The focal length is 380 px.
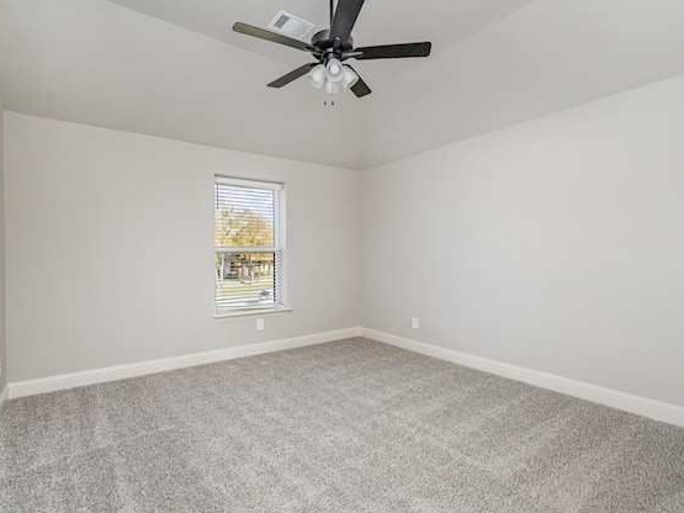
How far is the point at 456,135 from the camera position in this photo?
392 cm

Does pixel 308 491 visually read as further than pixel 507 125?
No

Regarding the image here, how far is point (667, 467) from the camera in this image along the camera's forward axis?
2.06 m

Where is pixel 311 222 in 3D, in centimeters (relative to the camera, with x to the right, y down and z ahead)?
(-40, -44, 491)

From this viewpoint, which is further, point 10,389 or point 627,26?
point 10,389

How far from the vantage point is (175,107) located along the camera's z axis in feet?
11.4

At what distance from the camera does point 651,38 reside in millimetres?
2401

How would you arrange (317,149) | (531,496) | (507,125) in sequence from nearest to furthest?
(531,496) < (507,125) < (317,149)

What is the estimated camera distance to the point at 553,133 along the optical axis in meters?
3.22

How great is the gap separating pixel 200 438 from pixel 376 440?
1.14 metres

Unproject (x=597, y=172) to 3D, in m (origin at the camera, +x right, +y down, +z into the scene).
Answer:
(2.02, -0.67, 2.96)

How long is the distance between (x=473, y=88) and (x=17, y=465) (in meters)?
4.18

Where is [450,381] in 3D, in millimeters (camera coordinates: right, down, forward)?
(1005, 1158, 3477)

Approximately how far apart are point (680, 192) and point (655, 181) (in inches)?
6.7

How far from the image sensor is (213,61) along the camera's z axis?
3.16 metres

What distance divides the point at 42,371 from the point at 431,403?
331cm

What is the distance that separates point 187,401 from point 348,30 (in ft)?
9.53

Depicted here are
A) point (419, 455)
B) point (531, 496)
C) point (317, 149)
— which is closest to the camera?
point (531, 496)

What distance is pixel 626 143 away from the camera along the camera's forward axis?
280cm

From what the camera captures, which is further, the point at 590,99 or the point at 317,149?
the point at 317,149

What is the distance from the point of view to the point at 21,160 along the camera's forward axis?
3.14 m

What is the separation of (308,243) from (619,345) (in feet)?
11.1

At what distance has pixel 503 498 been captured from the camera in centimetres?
182
